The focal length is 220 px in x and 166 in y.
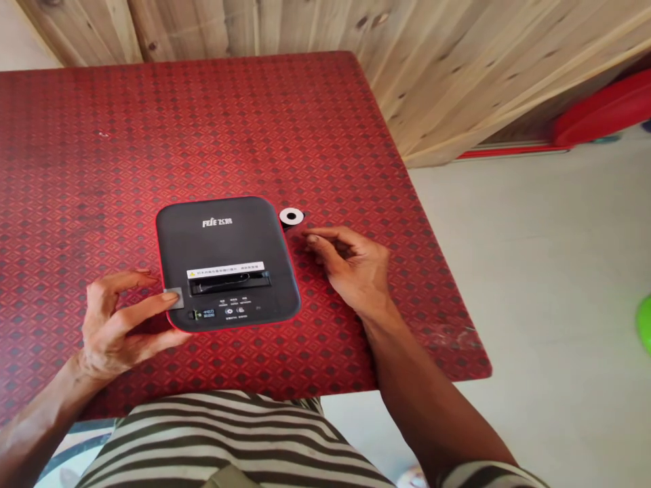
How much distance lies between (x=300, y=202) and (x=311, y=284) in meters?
0.158

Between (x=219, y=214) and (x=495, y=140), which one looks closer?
(x=219, y=214)

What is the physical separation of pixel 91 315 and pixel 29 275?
0.173m

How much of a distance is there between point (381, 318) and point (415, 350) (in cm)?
5.1

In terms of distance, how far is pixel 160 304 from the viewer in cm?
14.2

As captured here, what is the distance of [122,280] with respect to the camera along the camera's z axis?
0.139m

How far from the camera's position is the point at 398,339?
301mm

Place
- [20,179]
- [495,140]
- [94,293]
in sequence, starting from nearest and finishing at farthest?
[94,293] < [20,179] < [495,140]

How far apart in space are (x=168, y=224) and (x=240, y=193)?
0.546 feet

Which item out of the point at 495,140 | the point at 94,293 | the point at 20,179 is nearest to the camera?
the point at 94,293

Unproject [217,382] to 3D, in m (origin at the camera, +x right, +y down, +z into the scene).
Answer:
(-0.117, 0.222, 0.239)

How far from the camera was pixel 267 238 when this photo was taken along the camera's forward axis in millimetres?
208

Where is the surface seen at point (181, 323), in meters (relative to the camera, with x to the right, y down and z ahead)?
(-0.111, 0.091, 0.156)

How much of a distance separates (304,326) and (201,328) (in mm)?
168

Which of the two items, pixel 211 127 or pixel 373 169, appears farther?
pixel 373 169

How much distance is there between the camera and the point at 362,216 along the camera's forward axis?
39.1 centimetres

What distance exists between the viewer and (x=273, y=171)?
34.6 centimetres

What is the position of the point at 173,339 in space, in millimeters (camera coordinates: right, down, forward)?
(-130, 122, 170)

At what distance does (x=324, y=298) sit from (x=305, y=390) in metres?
0.147

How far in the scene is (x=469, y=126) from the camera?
1.245 metres

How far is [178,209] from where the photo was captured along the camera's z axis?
174mm

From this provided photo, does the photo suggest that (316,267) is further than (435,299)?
No

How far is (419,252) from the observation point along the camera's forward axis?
418 mm
